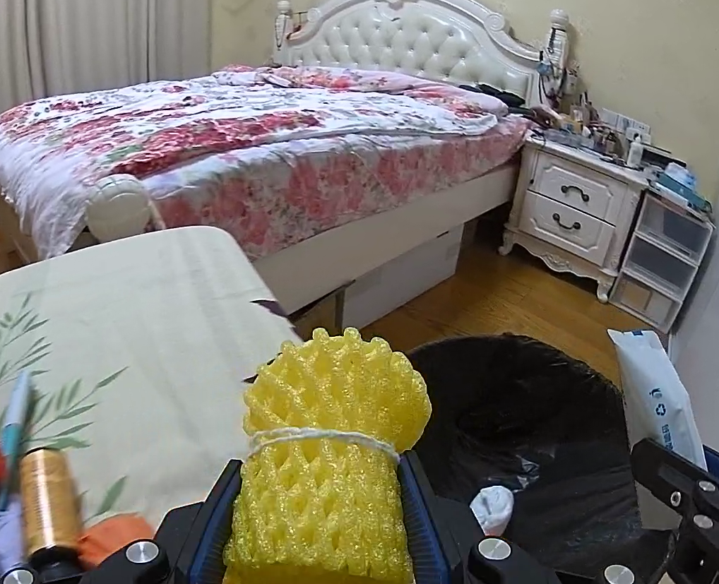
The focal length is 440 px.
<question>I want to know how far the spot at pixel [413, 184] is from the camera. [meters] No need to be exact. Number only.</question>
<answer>1.13</answer>
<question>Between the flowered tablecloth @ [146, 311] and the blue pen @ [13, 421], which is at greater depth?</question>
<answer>flowered tablecloth</answer>
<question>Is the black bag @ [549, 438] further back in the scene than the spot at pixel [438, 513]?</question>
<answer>yes</answer>
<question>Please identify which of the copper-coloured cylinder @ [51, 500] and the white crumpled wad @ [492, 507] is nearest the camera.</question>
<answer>copper-coloured cylinder</answer>
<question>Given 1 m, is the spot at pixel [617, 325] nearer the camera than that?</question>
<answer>no</answer>
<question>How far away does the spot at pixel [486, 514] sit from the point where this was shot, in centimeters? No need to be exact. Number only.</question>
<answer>32</answer>
